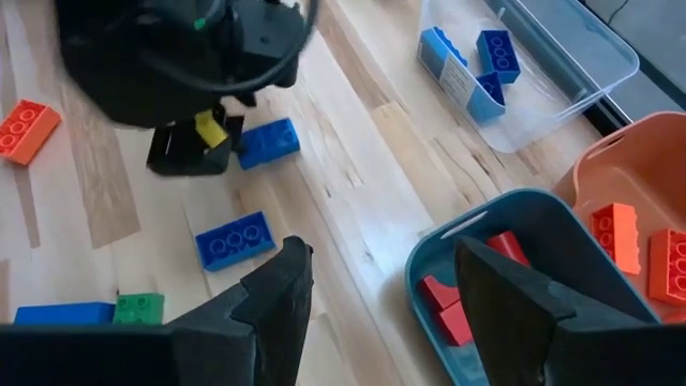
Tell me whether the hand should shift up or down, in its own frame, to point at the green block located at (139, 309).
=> down
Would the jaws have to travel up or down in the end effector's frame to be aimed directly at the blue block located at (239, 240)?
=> down
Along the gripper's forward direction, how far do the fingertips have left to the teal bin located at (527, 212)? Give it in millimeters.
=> 176 millimeters
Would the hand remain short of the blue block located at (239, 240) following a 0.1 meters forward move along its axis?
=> yes
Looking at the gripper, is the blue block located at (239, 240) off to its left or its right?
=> left
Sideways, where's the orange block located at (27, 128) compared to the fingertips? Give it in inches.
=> left by 13.4 inches
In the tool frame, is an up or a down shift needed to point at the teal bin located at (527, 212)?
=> down
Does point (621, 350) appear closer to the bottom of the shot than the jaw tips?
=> yes
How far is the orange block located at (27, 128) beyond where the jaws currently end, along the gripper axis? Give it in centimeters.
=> 26.0 centimeters
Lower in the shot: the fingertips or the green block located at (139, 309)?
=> the green block located at (139, 309)
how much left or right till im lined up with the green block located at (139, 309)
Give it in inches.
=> left by 7.4 inches
